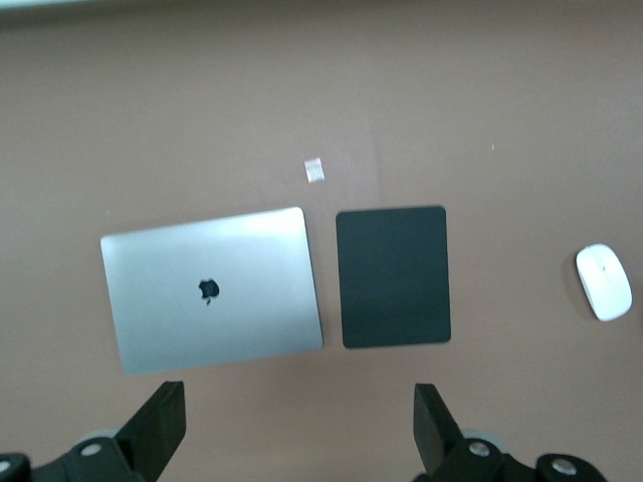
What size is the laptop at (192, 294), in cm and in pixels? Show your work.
True size ≈ 30.3 cm
Opposite edges: (111, 307), (313, 277)
Size in the image = √((313 - 111)² + (307 - 277)²) = 204 px
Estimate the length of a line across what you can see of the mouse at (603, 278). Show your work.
True size ≈ 11.3 cm
Opposite edges: (590, 245), (618, 317)
Size in the image = √((618 - 590)² + (317 - 245)²) = 77 px
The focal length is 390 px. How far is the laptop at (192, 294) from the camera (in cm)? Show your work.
Distance from the camera = focal length · true size / size in the image = 390 · 30.3 / 204 = 57.9 cm
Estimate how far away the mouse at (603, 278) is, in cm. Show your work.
Distance from the camera = focal length · true size / size in the image = 390 · 11.3 / 77 = 57.2 cm
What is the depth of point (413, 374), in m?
0.589
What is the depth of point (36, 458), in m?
0.596
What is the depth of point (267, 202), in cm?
57.6
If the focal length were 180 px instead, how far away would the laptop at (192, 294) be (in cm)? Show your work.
Distance from the camera = focal length · true size / size in the image = 180 · 30.3 / 204 = 26.7 cm
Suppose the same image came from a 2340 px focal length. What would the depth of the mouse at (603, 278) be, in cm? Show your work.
Distance from the camera = focal length · true size / size in the image = 2340 · 11.3 / 77 = 343.4 cm
